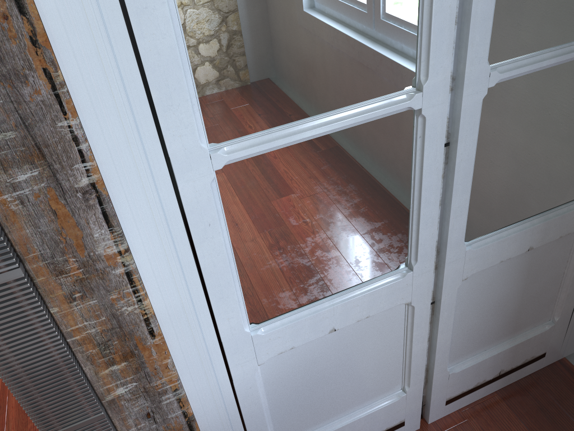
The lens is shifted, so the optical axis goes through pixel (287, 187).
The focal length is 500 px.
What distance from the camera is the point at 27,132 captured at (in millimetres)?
664

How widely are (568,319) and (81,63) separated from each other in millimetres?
1617

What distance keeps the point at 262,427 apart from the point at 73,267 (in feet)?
2.33

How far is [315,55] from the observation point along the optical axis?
0.79 metres

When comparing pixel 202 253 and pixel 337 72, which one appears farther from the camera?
pixel 202 253

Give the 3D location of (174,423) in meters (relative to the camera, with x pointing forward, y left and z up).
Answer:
(1.09, 0.25, -0.52)

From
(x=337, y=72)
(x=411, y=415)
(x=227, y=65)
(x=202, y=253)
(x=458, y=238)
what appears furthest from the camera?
(x=411, y=415)

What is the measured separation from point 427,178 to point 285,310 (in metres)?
0.41

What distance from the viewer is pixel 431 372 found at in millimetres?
1451

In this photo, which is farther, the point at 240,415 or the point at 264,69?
the point at 240,415

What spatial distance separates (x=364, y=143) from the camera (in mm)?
923

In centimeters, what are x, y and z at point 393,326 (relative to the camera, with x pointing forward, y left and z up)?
(127, -27, -36)

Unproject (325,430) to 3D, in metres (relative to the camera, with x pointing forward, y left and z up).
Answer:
(1.38, -0.11, -0.67)

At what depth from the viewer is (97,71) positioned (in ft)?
2.19

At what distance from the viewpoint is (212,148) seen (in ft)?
2.65

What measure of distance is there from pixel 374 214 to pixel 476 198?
0.89 feet

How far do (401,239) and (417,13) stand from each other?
19.4 inches

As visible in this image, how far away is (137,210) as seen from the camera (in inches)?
31.4

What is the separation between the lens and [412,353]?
1.34 m

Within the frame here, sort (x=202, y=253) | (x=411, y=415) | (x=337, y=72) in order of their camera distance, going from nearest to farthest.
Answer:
(x=337, y=72)
(x=202, y=253)
(x=411, y=415)

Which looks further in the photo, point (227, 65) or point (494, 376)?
point (494, 376)

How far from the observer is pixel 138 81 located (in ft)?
2.28

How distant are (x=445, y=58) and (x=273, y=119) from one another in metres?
0.33
